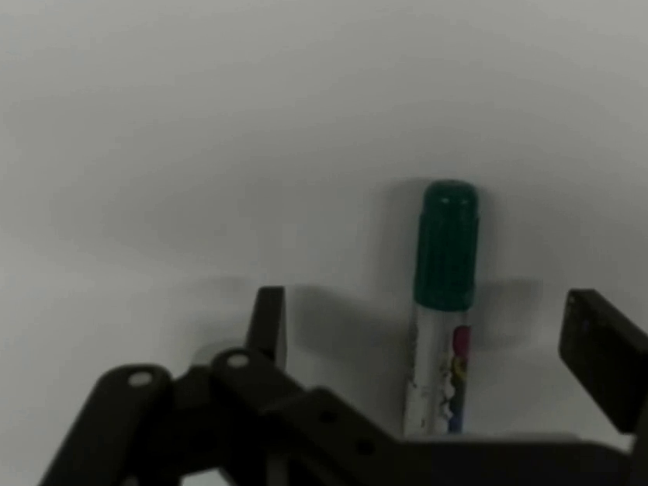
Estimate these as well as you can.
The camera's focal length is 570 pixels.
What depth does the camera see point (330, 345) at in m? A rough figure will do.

approx. 0.18 m

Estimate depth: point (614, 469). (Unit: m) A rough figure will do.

approx. 0.09 m

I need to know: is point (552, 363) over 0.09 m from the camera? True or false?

true

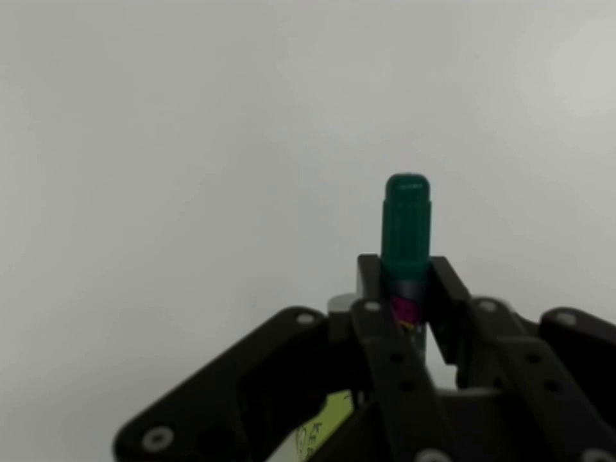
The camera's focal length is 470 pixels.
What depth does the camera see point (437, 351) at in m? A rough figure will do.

approx. 0.32 m

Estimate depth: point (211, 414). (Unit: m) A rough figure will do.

approx. 0.09 m

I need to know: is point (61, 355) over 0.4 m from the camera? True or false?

false

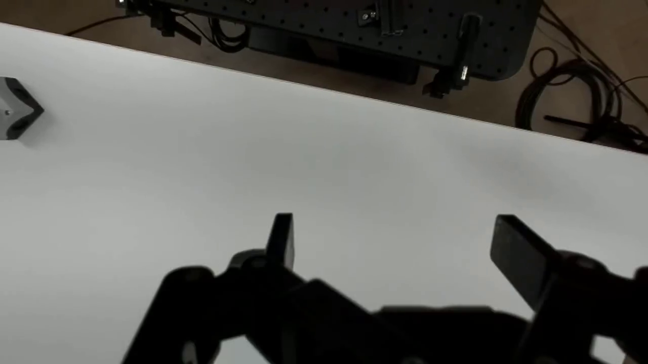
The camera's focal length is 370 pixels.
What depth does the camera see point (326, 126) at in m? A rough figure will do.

approx. 0.62 m

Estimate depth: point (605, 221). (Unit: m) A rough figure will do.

approx. 0.62 m

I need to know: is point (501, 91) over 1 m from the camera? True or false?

true

